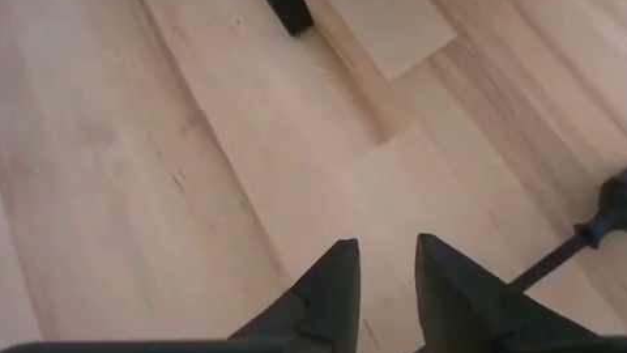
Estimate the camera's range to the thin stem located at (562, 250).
The thin stem located at (562, 250) sits about 16.9 cm away.

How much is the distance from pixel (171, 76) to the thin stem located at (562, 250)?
That's roughly 22.5 cm.

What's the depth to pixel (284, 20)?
Looks like 22.3 cm.

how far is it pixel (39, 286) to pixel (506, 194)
About 25.3 cm apart.

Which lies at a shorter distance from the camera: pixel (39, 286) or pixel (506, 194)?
Pixel (506, 194), I think.

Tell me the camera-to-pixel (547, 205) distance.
Its depth is about 17.5 cm.

